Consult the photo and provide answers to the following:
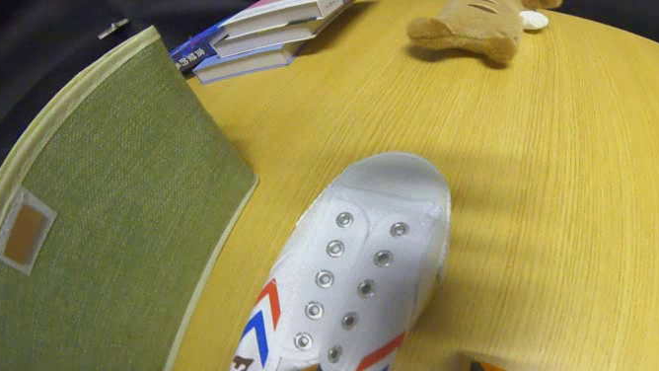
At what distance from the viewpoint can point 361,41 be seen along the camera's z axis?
42.0 cm

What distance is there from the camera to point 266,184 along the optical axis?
27.5cm

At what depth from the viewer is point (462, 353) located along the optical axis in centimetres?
14.1

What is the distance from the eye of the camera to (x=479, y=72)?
29.6cm

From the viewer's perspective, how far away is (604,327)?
0.116m

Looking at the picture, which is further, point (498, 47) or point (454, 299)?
point (498, 47)

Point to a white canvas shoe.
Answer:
[357,277]

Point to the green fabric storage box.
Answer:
(100, 240)

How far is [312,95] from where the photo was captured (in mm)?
347

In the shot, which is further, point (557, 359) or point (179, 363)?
point (179, 363)

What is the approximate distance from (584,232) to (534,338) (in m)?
0.087

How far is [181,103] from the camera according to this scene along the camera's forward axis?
0.197 meters

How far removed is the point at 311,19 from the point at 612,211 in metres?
0.382

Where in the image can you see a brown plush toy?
(483,21)

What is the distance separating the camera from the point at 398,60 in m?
0.351

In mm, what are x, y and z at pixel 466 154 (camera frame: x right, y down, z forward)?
(100, -30, 227)

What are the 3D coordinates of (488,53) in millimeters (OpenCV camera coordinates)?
(154, -169, 288)

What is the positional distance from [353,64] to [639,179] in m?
0.331

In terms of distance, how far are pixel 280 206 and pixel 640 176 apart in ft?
0.945

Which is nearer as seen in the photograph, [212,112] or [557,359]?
[557,359]

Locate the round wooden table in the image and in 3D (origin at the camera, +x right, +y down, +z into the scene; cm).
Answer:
(574, 199), at (16.3, 0.4, 17.4)
